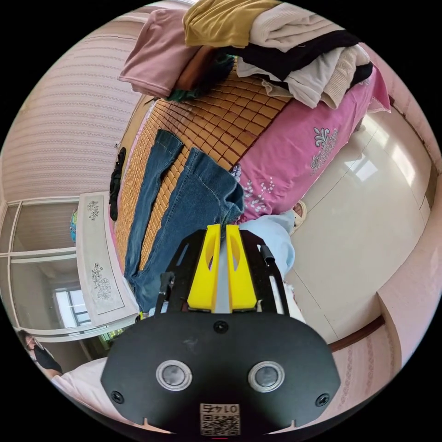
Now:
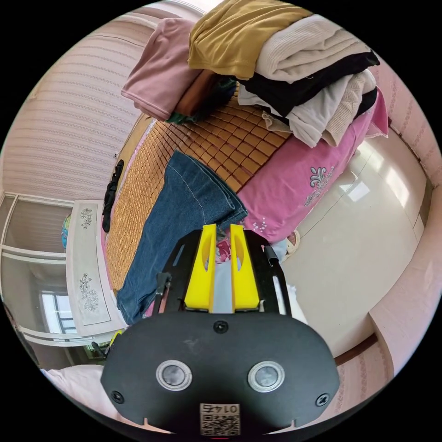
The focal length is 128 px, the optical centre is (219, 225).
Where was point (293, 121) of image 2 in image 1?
[291, 84]
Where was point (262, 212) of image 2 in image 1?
[269, 172]
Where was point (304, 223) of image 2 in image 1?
[310, 194]
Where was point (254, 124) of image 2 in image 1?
[255, 92]
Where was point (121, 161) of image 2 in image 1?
[123, 148]
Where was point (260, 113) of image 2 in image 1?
[259, 82]
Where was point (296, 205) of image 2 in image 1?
[303, 164]
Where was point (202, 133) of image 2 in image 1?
[203, 107]
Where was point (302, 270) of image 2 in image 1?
[312, 244]
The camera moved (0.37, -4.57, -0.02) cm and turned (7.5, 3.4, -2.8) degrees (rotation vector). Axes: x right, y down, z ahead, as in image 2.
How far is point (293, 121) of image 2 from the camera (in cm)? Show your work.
Same point in image 1: (291, 84)
Lens distortion: too large to triangulate
Depth ≈ 16.1 cm
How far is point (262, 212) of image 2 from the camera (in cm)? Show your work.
Same point in image 1: (269, 172)
Lens distortion: too large to triangulate
Depth ≈ 26.0 cm
